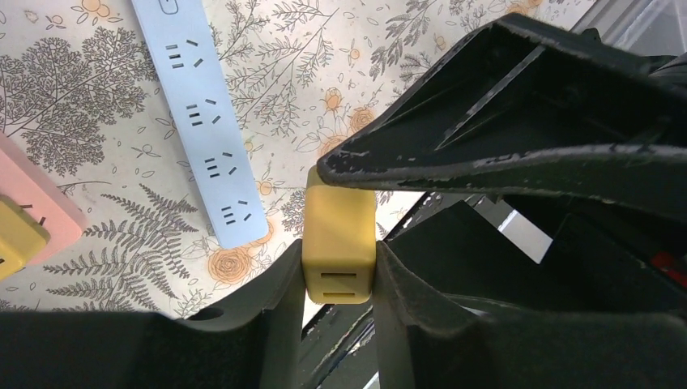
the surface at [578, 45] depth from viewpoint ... 10.4 cm
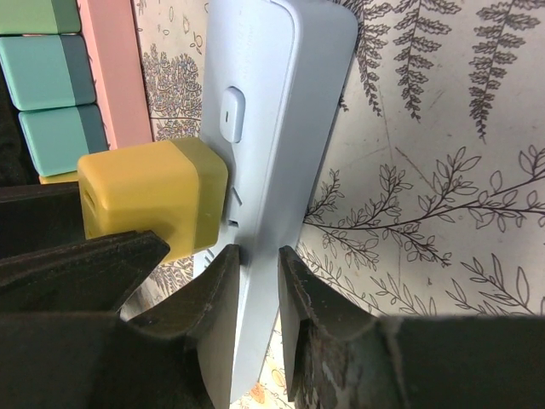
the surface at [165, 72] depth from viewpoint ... 21.5 cm
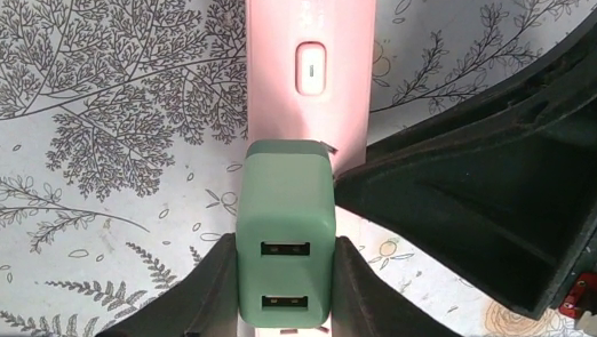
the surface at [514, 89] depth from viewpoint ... 16.0 cm
